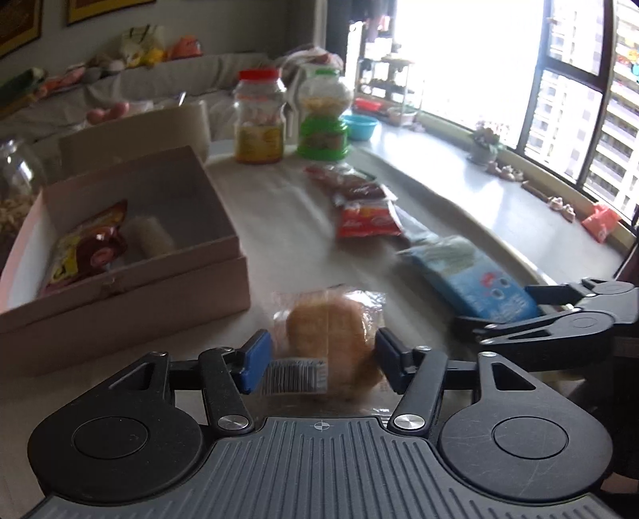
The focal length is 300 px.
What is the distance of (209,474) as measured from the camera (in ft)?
0.14

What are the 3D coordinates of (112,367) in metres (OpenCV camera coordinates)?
(-0.145, 0.073, 0.163)

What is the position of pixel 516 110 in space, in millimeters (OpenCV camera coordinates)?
(1805, -1402, 2032)

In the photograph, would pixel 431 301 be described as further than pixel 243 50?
No

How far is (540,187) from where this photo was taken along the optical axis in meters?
2.01

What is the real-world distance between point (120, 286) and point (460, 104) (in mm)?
3297

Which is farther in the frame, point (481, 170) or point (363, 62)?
point (363, 62)

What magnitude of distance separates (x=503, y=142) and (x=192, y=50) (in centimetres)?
268.2

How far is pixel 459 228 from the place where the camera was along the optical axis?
1.086 ft

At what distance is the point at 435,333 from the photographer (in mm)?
211

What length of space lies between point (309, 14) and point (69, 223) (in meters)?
2.08

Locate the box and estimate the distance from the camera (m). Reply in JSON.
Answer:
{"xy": [140, 280], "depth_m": 0.157}

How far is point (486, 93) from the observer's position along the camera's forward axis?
221.7 cm

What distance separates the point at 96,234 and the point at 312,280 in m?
0.20

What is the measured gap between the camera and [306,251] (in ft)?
0.91

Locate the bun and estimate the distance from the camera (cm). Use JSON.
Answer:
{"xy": [332, 335], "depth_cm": 14.0}

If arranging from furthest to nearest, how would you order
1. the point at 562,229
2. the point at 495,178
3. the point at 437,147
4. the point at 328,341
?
the point at 437,147
the point at 495,178
the point at 562,229
the point at 328,341

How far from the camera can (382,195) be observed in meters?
0.34

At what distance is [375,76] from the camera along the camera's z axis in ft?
10.65
